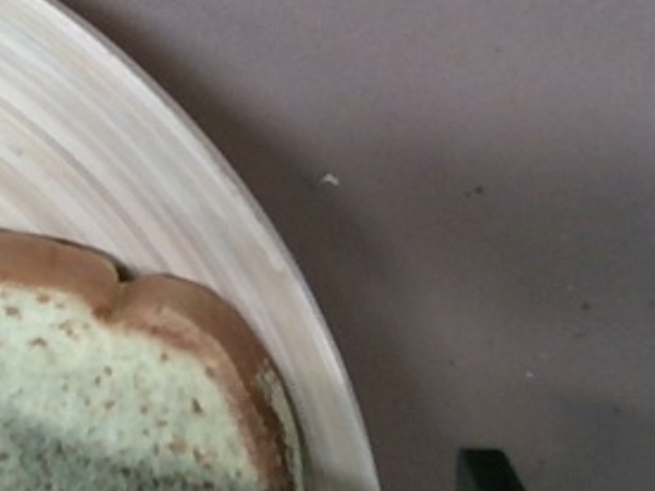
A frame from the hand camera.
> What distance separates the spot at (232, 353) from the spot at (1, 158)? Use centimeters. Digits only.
6.0
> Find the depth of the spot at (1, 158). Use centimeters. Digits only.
17.6
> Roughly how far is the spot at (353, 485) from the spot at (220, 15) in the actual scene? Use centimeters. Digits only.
10.0
